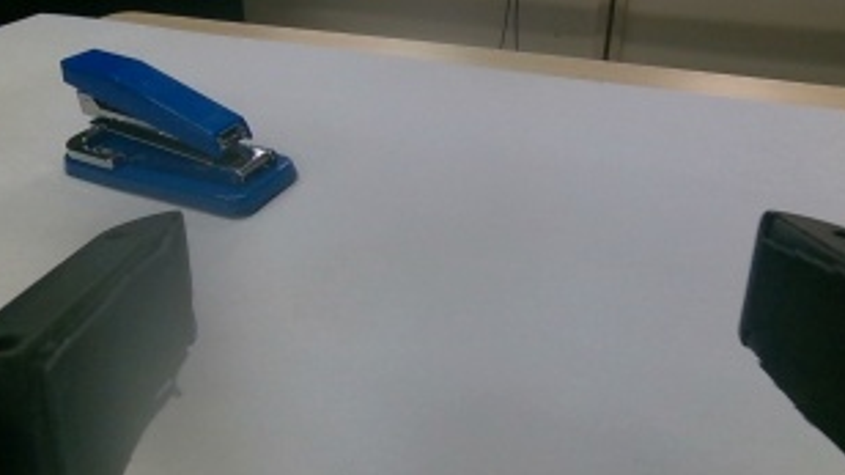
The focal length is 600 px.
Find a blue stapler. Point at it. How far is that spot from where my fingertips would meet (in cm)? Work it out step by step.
Where the fingertips would meet: pixel (458, 228), depth ≈ 11.2 cm
Blue stapler: pixel (163, 146), depth ≈ 30.6 cm
Forward = object depth − fingertip depth = 30.6 − 11.2 = 19.4 cm
Right of the fingertips ≈ -13.6 cm
Down from the fingertips ≈ -3.1 cm
Distance = √(forward² + right² + down²) = √(19.4² + (-13.6)² + (-3.1)²) = 23.9 cm
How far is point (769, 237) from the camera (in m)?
0.080
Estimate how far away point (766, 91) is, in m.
0.433
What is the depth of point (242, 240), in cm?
27.0
